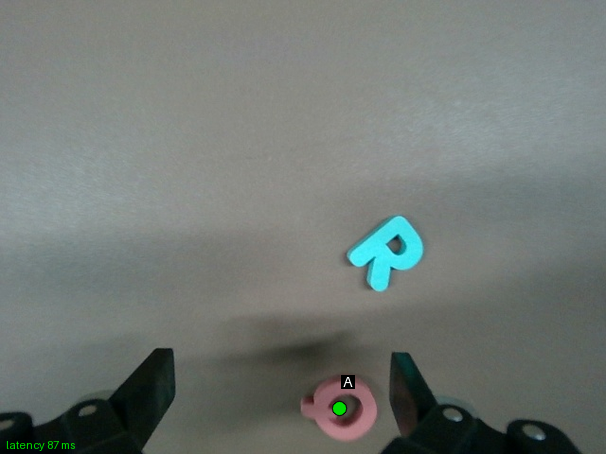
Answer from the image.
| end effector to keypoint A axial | 26 mm. |
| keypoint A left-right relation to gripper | Right. |
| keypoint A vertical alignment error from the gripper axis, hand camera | Down: 34 mm. |
